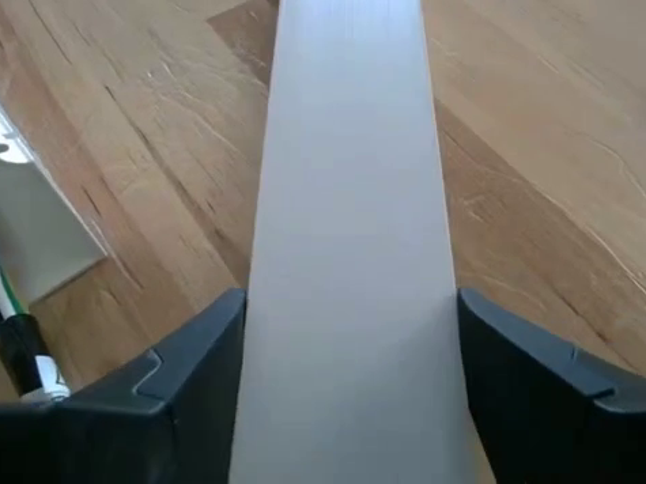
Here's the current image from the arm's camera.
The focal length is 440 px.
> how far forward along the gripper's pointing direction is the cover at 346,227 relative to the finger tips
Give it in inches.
0.3
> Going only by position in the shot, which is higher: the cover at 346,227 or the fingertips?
the cover at 346,227
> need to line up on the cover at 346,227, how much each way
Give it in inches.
left: 0.1 and up: 0.8
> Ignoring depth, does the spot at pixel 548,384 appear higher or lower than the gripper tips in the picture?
lower
